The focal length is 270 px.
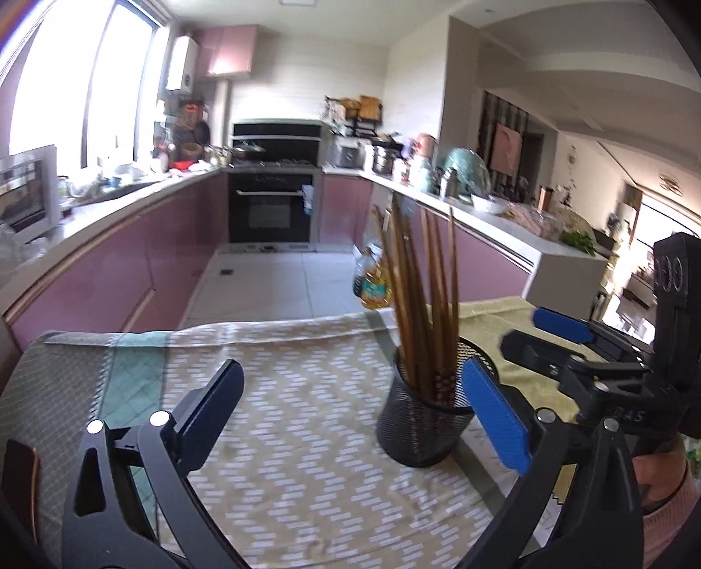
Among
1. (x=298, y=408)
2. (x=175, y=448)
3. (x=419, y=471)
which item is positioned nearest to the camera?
(x=175, y=448)

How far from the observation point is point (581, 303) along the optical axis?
80.2 centimetres

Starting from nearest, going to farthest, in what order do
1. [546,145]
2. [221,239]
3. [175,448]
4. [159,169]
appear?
[175,448], [159,169], [221,239], [546,145]

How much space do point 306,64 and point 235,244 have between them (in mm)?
1971

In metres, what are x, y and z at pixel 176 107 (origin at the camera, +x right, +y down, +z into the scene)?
(-1.587, -1.592, 1.658)

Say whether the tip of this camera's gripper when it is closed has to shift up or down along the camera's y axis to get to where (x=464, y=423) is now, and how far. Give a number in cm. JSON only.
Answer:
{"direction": "down", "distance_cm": 7.0}

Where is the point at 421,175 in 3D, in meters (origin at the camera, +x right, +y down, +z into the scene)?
(0.412, -0.644, 1.485)

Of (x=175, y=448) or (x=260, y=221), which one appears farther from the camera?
(x=260, y=221)

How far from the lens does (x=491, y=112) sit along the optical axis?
2.756 metres

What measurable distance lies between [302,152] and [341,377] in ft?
8.367

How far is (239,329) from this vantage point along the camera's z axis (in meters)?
0.313

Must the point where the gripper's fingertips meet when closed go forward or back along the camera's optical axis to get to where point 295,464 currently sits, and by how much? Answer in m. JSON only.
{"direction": "forward", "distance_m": 0.060}

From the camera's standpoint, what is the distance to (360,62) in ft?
7.035

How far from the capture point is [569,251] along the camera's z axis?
71.7 cm

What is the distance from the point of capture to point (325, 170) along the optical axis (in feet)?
7.198

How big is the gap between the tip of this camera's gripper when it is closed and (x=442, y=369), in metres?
0.118

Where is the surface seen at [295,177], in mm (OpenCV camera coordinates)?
(-480, -897, 2133)

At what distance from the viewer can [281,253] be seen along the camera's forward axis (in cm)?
241.5

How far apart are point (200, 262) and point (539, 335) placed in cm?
190.7

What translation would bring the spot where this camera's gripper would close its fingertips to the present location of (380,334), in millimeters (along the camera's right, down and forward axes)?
(39, 34, 230)

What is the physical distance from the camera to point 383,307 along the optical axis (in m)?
1.753

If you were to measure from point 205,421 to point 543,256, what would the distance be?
80.2 cm

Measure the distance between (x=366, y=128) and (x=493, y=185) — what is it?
2.010 metres

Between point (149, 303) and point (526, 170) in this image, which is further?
point (526, 170)

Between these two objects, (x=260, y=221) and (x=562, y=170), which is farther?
(x=562, y=170)

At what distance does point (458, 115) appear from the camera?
151.7 cm

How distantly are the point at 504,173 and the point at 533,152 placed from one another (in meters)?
0.948
